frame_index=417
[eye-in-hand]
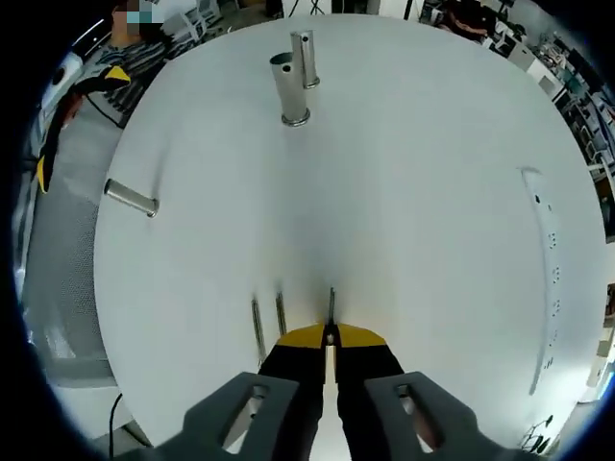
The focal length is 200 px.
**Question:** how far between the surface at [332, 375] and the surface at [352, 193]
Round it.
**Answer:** 5 inches

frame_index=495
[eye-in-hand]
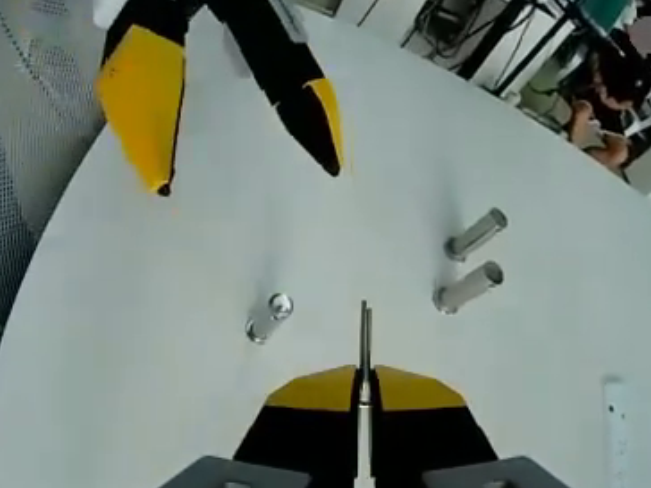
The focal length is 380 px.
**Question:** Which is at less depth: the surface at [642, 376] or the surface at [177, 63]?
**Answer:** the surface at [177, 63]

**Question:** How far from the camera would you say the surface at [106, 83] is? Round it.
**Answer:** 3 inches

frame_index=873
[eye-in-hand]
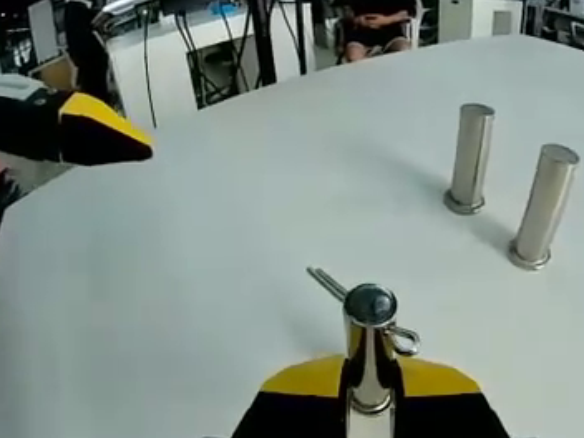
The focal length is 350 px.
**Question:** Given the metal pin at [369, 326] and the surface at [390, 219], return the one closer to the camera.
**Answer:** the metal pin at [369, 326]

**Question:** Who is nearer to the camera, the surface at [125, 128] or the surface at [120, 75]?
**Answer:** the surface at [125, 128]

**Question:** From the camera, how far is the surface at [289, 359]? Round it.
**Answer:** 6 inches

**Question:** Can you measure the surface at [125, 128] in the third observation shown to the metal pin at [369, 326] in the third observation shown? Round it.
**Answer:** 5 inches

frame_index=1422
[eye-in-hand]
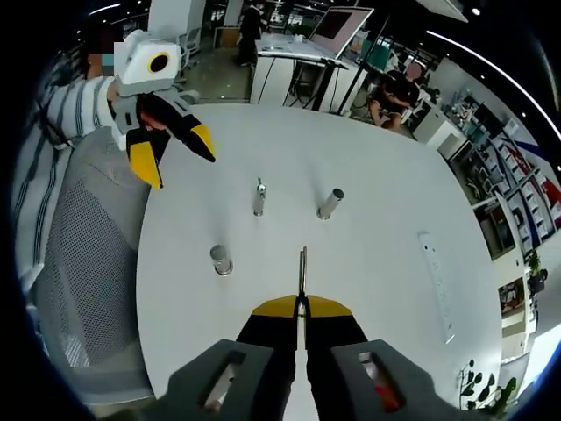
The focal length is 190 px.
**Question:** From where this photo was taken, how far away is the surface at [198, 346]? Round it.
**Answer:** 7 inches

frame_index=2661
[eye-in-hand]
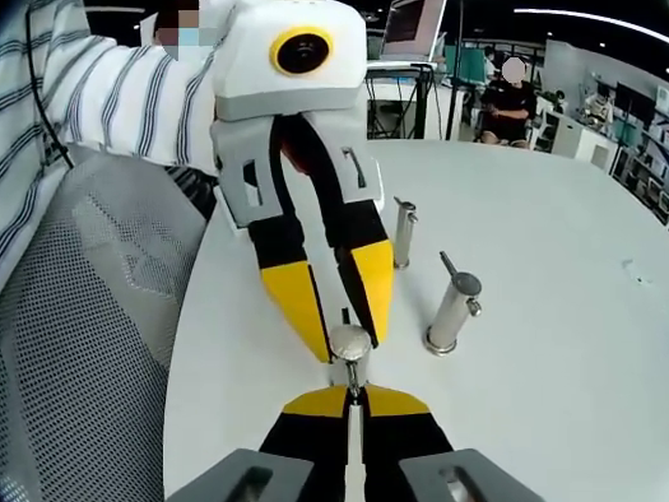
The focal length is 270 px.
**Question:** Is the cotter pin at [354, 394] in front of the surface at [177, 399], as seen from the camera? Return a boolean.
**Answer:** true

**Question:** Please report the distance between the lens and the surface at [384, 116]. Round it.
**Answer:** 96 inches

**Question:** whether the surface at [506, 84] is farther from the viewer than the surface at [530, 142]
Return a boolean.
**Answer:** false

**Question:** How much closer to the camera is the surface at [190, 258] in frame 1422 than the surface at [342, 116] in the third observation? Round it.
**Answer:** 4 inches

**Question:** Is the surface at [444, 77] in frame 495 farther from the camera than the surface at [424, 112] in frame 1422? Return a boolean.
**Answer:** false

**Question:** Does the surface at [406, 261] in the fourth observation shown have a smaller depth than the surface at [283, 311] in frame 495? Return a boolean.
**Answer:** false

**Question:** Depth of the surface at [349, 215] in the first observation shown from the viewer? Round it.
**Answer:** 6 inches

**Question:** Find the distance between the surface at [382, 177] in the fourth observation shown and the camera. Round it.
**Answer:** 17 inches

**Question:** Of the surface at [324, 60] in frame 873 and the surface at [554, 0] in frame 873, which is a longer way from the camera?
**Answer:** the surface at [554, 0] in frame 873

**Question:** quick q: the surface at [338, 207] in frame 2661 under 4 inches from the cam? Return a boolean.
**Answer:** false

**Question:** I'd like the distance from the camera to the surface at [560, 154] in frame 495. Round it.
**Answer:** 21 inches

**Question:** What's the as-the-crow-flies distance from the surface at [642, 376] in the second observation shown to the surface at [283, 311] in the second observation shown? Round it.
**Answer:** 21 inches

